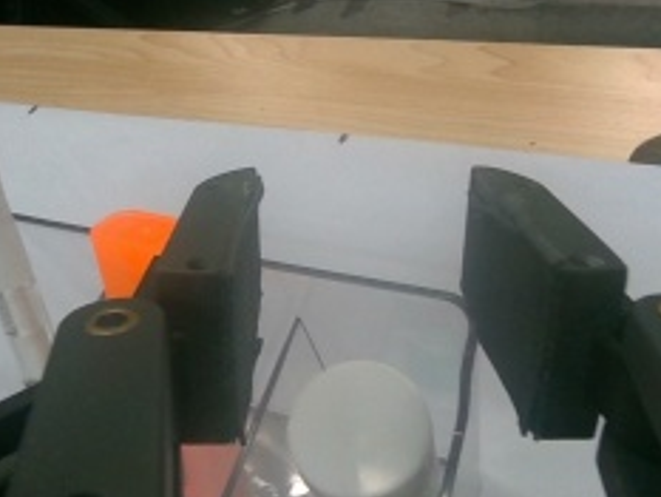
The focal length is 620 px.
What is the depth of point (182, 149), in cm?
31.9
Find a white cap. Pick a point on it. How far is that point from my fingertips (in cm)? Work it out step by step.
Where the fingertips would meet: pixel (368, 260), depth ~ 11.2 cm
White cap: pixel (364, 438), depth ~ 10.7 cm
Forward = object depth - fingertip depth = 10.7 - 11.2 = -0.5 cm
Right of the fingertips ~ -0.1 cm
Down from the fingertips ~ 3.1 cm
Total distance = sqrt(forward**2 + right**2 + down**2) = sqrt((-0.5)**2 + (-0.1)**2 + 3.1**2) = 3.1 cm
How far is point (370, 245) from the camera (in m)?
0.256
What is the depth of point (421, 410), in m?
0.109
